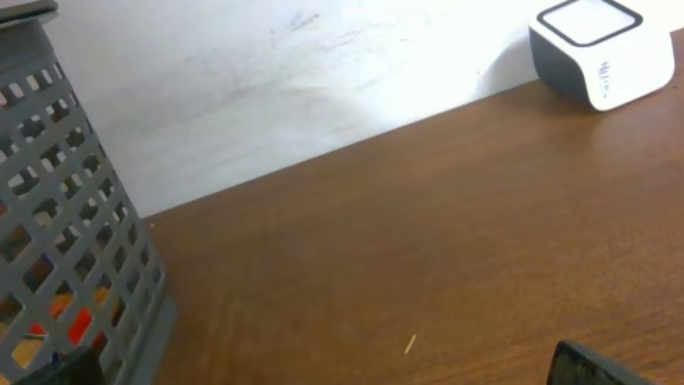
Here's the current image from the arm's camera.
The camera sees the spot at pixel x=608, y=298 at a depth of 11.2 inches.
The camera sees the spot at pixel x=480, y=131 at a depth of 21.0 inches.
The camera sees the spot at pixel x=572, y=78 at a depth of 18.9 inches.
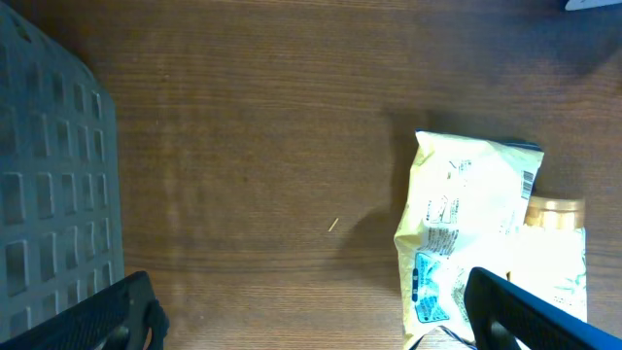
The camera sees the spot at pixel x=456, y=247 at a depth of 11.2 inches.
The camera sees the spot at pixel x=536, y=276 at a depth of 11.8 inches.
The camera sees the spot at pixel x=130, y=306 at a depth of 3.3 inches.
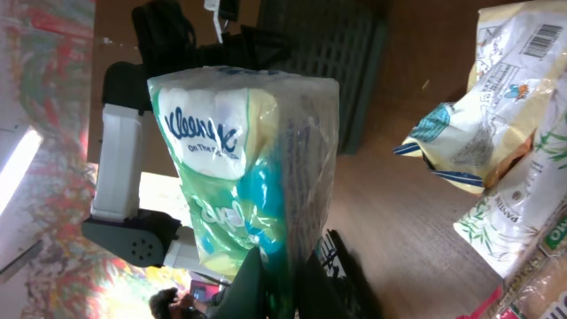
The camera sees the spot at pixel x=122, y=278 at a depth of 104.0 inches.
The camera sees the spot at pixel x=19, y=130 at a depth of 80.1 inches.
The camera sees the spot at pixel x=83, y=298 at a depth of 102.3 inches.
